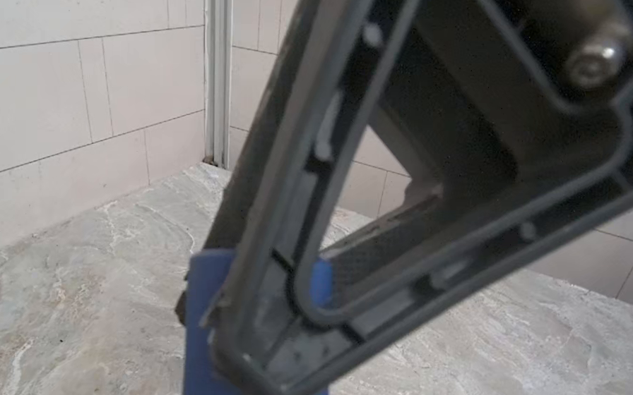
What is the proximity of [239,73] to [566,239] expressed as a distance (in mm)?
792

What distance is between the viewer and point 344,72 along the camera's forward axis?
2.86 inches

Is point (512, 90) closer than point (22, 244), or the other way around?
point (512, 90)

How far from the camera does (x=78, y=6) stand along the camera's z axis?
1.951 feet

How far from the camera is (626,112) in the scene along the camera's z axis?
0.077 meters

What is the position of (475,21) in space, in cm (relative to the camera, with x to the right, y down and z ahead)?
(2.3, -2.4, 8.0)

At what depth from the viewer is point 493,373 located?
17.52 inches

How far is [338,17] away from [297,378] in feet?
0.158

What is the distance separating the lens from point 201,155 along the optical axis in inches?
33.94

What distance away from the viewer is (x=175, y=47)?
75.1 centimetres

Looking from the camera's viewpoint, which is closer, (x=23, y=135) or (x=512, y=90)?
(x=512, y=90)

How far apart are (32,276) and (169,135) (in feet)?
1.144

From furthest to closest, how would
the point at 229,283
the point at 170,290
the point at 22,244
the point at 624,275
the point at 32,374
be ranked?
1. the point at 624,275
2. the point at 22,244
3. the point at 170,290
4. the point at 32,374
5. the point at 229,283

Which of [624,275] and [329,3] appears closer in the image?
[329,3]

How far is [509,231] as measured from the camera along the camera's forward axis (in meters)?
0.079

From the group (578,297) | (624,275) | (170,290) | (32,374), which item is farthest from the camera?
(624,275)

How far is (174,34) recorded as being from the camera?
74.2 cm

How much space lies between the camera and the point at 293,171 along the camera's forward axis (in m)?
0.070

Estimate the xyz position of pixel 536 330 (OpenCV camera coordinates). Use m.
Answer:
(0.230, 0.136, 0.515)

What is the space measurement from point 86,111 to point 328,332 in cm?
65.5

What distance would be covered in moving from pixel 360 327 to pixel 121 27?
683 mm

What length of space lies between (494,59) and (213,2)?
0.776m

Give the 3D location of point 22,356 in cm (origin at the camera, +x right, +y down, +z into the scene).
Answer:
(-26.2, 13.1, 37.9)
